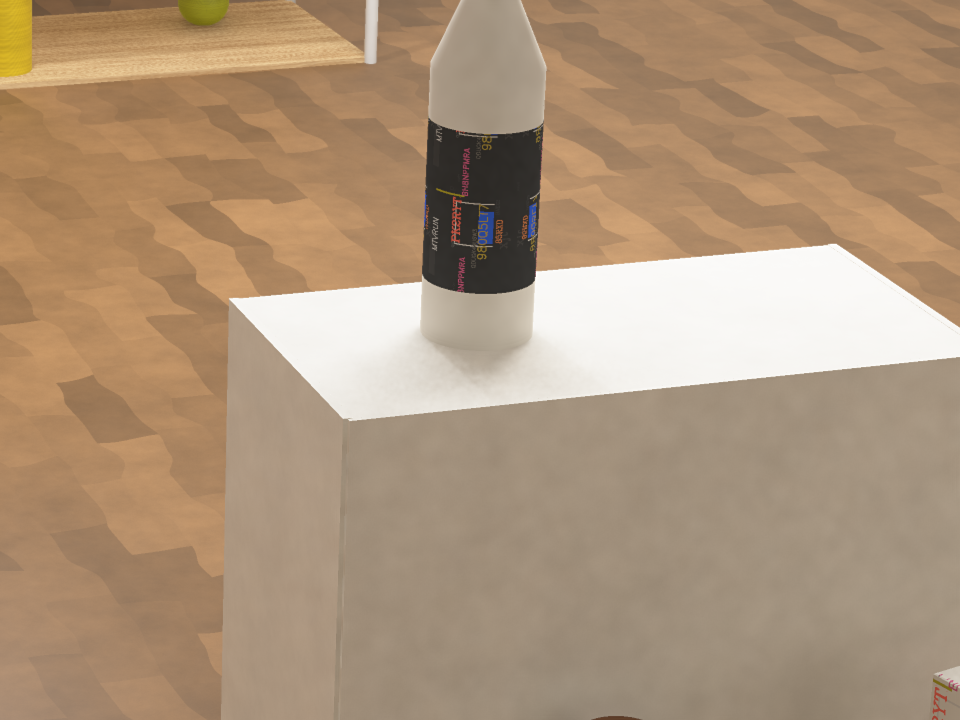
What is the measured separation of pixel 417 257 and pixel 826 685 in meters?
1.230

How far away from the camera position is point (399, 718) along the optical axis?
2.268 m

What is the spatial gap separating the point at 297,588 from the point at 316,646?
47 mm

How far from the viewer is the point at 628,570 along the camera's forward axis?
229.5cm

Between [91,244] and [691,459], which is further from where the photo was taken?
[91,244]

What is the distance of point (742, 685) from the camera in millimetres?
2362

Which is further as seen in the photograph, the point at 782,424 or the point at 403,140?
the point at 403,140

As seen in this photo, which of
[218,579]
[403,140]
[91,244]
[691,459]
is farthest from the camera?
[403,140]

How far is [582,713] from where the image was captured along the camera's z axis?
2321 millimetres

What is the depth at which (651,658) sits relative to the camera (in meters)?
2.326

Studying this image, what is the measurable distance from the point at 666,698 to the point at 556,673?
87 millimetres

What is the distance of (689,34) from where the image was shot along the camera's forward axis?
14.426ft

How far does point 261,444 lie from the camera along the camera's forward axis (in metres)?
2.342

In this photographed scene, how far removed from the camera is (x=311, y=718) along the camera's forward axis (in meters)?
2.296

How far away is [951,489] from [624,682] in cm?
26.2

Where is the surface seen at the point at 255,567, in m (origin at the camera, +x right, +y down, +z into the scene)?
(-0.154, 0.142, 2.381)

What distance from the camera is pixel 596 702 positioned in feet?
7.618

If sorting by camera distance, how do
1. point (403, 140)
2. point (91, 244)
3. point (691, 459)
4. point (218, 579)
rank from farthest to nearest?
point (403, 140), point (91, 244), point (218, 579), point (691, 459)

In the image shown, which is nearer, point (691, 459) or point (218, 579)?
point (691, 459)

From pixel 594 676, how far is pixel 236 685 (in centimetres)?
28.2

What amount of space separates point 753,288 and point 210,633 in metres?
0.529

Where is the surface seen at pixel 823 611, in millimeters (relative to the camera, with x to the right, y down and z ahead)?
(234, 171, 2366)

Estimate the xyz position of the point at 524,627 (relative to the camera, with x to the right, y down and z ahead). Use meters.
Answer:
(0.029, 0.175, 2.280)
